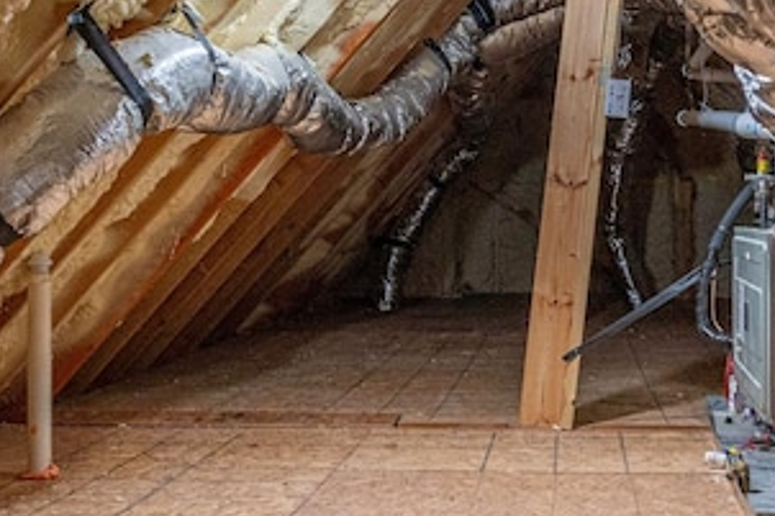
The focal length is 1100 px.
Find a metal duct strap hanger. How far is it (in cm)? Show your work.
Pixel: (111, 60)
Edges: (75, 8), (152, 111)
Span in the image = sqrt((152 - 75)**2 + (111 - 8)**2) = 129 px
Physical span ~ 30.9 cm
Distance = focal length * physical span / span in the image = 1100 * 30.9 / 129 = 263.5 cm
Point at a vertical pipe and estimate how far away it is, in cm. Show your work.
Pixel: (39, 373)
Edges: (39, 252), (39, 478)
Span in the image = 478 - 252 = 226 px
Physical span ~ 66.2 cm
Distance = focal length * physical span / span in the image = 1100 * 66.2 / 226 = 322.2 cm
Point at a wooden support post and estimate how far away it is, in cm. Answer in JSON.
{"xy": [576, 165], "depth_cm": 386.0}
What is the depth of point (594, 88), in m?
3.854
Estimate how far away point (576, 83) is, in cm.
386.1
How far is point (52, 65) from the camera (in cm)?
270.2
